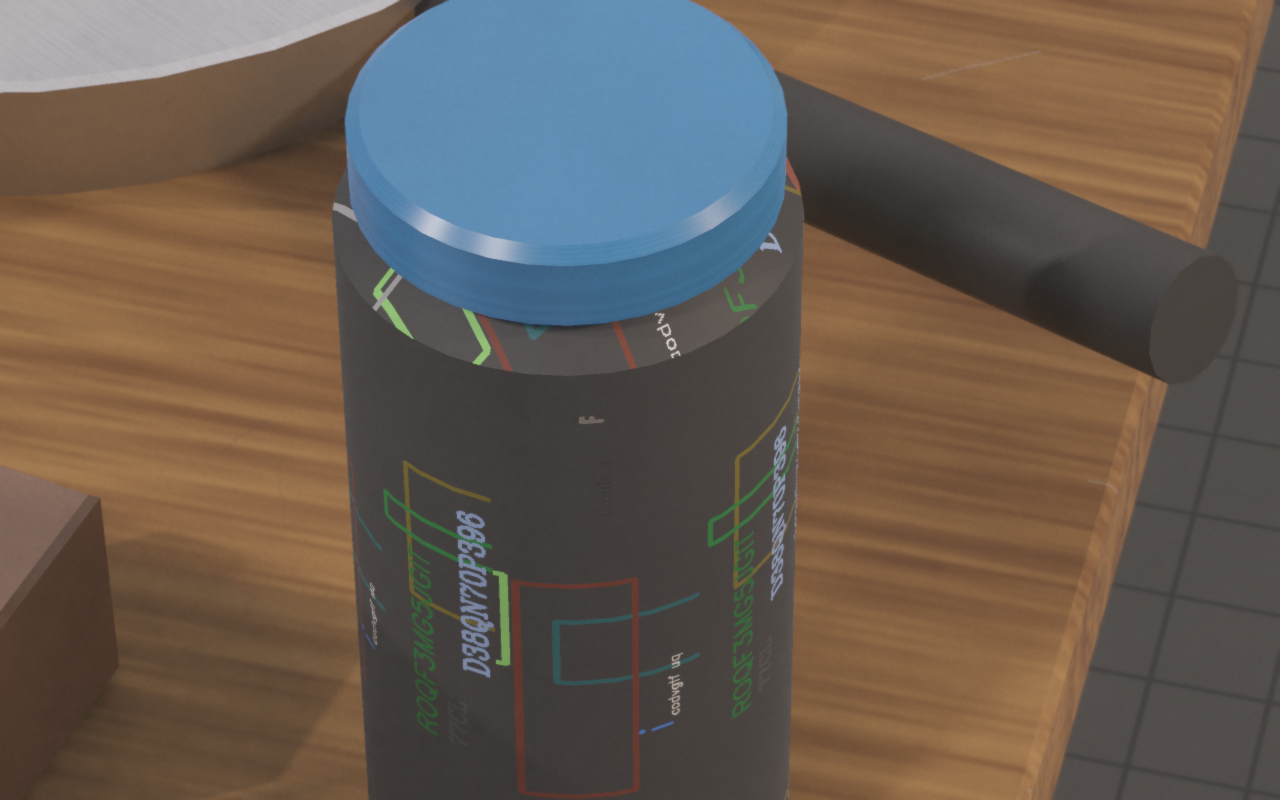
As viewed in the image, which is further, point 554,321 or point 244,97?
point 244,97

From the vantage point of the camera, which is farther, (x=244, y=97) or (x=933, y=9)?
(x=933, y=9)

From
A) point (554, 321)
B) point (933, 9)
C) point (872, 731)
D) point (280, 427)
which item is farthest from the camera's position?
point (933, 9)

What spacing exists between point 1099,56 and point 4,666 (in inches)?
10.46

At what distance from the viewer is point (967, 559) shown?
0.837m

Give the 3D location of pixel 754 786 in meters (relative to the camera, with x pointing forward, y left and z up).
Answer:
(0.762, -0.018, -0.059)

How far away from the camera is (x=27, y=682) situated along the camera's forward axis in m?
0.786

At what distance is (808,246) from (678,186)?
21.7cm

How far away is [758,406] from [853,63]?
23.7 cm

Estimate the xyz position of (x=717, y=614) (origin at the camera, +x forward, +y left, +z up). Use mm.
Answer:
(725, -11, -31)

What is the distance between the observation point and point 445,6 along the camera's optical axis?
707 mm

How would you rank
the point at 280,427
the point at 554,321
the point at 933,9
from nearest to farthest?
the point at 554,321, the point at 280,427, the point at 933,9

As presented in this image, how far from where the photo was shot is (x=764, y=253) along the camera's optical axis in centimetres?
69.4

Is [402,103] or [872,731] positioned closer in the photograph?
[402,103]

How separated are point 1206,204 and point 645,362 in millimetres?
261

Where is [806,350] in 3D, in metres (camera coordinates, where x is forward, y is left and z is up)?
(0.875, -0.029, 0.009)

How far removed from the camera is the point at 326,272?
0.890 m

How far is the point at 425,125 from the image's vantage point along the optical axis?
2.259 feet

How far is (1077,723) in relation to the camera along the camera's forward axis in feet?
5.786

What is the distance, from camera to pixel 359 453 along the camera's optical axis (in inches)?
28.33

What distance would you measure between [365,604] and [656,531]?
0.193 ft

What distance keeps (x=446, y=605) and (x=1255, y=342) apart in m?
1.216

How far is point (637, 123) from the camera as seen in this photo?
68.9cm
